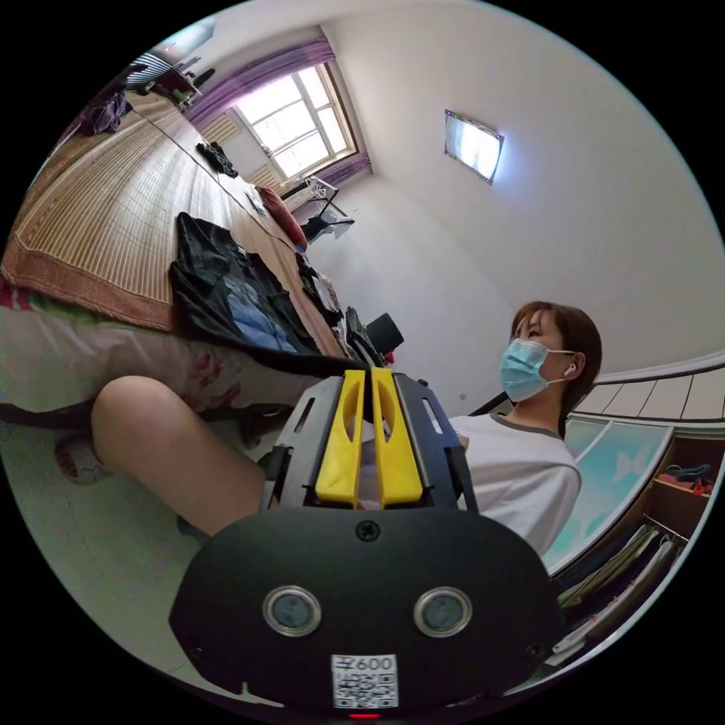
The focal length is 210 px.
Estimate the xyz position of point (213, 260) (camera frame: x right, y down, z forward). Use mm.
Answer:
(-585, -413, 619)

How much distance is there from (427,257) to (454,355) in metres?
2.288

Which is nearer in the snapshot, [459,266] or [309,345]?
[309,345]

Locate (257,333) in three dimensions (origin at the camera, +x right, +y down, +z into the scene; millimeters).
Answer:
(-405, -135, 719)

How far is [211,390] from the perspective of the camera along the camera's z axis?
0.540 meters

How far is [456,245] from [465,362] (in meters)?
2.713

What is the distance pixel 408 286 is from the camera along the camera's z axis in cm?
441.8

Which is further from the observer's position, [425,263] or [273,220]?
[425,263]

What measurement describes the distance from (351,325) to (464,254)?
3985 mm

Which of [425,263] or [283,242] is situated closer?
[283,242]

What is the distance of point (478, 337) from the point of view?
4062 millimetres

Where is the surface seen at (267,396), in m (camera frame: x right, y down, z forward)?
(-0.414, 0.111, 0.822)

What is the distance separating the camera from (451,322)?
419.2 cm

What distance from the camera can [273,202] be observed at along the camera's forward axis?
196.0cm

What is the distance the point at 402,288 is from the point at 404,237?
140.8 cm

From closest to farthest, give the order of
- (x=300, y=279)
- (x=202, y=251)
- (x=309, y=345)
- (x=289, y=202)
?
(x=202, y=251)
(x=309, y=345)
(x=300, y=279)
(x=289, y=202)

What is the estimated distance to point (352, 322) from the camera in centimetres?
179.7

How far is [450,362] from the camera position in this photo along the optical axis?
4197mm

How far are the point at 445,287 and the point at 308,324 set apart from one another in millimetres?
3841

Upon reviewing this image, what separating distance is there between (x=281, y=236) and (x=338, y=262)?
312.7 cm

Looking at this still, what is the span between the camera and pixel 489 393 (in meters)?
4.015

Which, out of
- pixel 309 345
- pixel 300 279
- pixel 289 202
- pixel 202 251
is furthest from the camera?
pixel 289 202

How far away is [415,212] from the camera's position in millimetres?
4451
